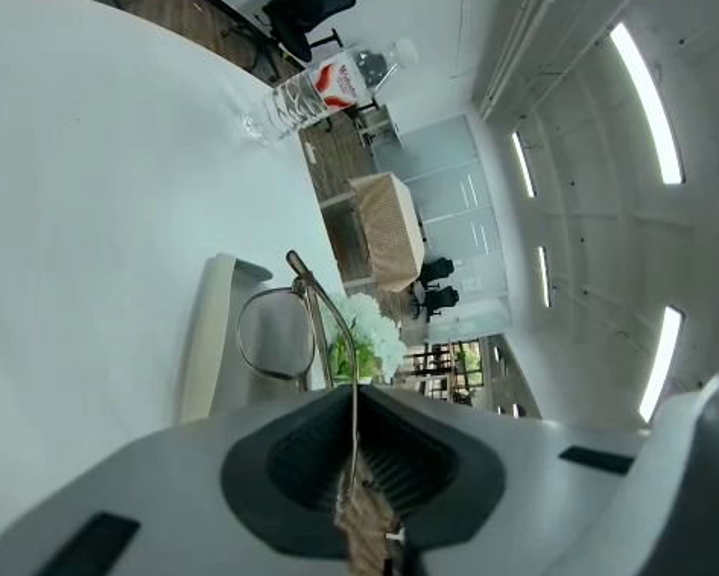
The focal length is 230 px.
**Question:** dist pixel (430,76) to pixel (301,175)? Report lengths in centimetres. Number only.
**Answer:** 415.2

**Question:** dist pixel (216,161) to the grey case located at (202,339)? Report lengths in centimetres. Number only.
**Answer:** 19.2

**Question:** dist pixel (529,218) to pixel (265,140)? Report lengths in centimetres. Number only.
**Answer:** 555.4

